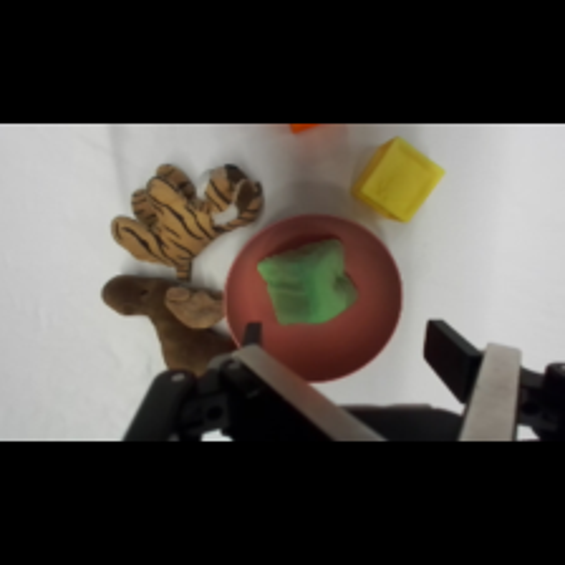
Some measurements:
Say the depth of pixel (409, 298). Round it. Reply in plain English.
Estimated at 36 cm.
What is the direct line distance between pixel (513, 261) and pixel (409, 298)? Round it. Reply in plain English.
Best guess: 12 cm.
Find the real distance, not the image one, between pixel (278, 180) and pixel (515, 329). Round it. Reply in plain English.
About 33 cm, straight-line.
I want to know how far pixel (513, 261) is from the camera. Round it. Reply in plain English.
Roughly 35 cm from the viewpoint.
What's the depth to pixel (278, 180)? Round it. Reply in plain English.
33 cm, roughly.
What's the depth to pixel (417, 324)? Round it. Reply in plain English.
The camera is 37 cm from pixel (417, 324).
